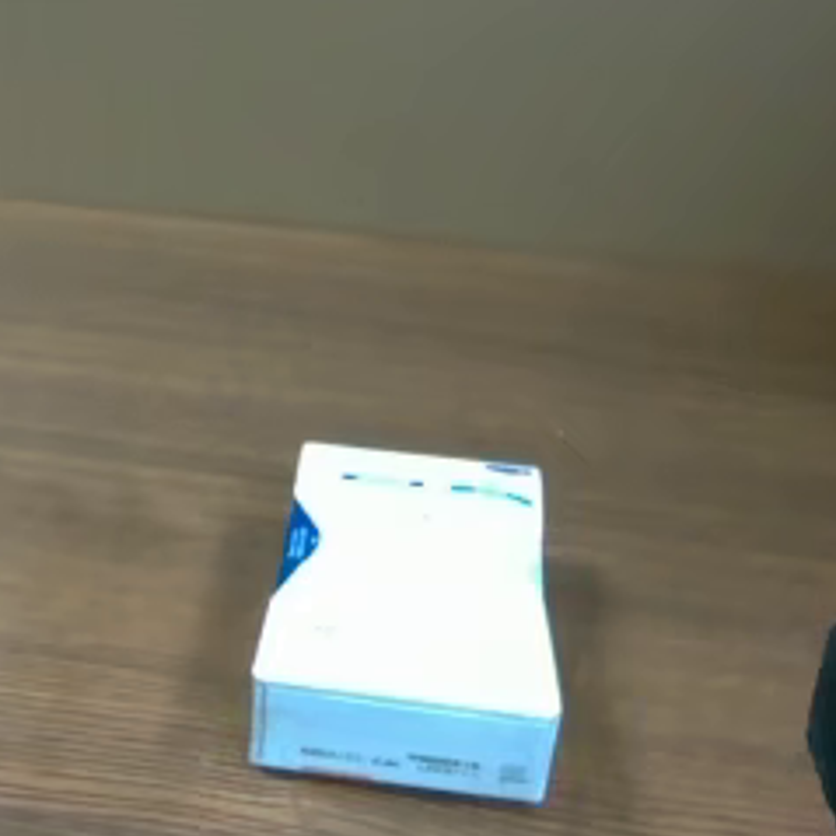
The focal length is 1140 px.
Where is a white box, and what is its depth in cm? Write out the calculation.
Position in the image: (407, 680)
Opposite edges: (269, 601), (550, 637)
Apparent size = √((550 − 269)² + (637 − 601)²) = 283 px
Physical size ≈ 7.8 cm
Distance from the camera = focal length × physical size / apparent size = 1140 × 7.8 / 283 = 31.4 cm
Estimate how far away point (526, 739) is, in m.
0.294
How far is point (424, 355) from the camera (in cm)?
52.1
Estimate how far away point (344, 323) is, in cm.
54.0
